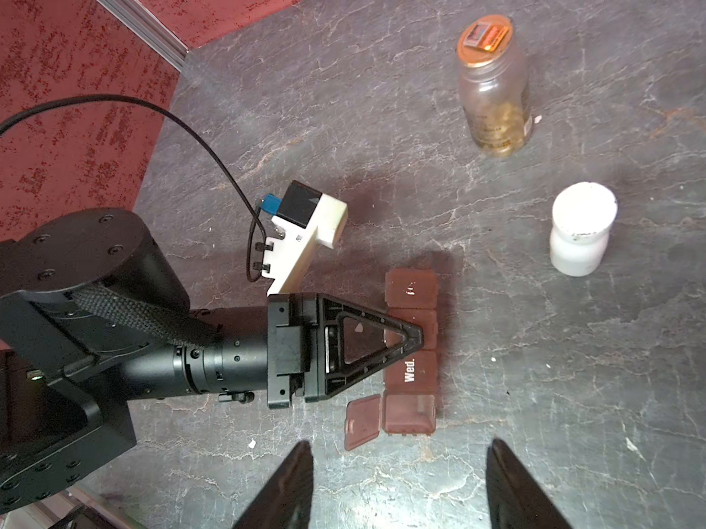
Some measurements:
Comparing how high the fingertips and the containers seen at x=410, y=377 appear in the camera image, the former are lower.
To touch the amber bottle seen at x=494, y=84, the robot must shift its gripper 7.2 centimetres right, 10.0 centimetres up and 19.6 centimetres forward.
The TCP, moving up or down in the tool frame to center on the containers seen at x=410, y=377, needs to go 8.0 centimetres down.
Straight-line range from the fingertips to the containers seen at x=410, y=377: 14.4 centimetres.
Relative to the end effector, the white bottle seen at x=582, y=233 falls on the right.
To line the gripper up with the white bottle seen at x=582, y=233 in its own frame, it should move 10.7 centimetres right and 2.8 centimetres up.
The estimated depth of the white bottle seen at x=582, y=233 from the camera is 18.0 centimetres.
